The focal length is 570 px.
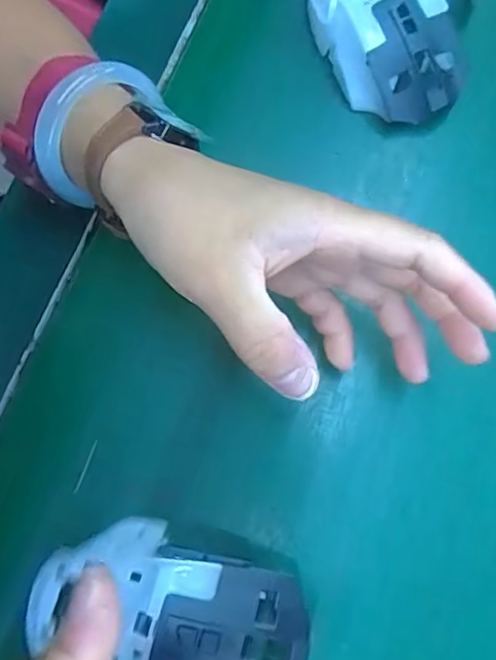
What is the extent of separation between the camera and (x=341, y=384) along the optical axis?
288mm

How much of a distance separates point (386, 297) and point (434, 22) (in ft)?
0.546

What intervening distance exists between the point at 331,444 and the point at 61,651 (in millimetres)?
151

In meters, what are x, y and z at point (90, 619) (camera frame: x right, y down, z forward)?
(-0.045, 0.084, 0.178)

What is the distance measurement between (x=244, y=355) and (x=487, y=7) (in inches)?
11.45

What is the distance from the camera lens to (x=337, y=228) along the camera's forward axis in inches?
7.80

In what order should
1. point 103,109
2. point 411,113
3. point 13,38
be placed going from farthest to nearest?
point 411,113 → point 13,38 → point 103,109

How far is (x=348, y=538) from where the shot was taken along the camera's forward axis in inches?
11.28

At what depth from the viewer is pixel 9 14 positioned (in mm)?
285

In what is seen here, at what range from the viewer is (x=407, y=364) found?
0.797ft

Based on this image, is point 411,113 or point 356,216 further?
point 411,113

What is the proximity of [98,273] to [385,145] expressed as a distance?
0.204 meters

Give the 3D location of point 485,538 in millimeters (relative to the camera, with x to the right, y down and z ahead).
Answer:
(117, 102, 279)

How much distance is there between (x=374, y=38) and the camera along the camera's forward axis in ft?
0.952

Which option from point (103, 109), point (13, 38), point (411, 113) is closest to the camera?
point (103, 109)

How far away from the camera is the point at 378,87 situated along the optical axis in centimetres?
30.0

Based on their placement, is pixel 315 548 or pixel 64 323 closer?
pixel 315 548

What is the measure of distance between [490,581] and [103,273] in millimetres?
249

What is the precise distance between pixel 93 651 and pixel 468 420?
0.200 m

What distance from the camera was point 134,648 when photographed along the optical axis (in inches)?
9.31

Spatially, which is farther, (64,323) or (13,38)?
(64,323)

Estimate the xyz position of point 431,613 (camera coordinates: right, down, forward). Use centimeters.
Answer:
(8.7, 13.3, 27.5)

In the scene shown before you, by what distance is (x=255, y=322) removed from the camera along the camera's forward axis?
0.196m
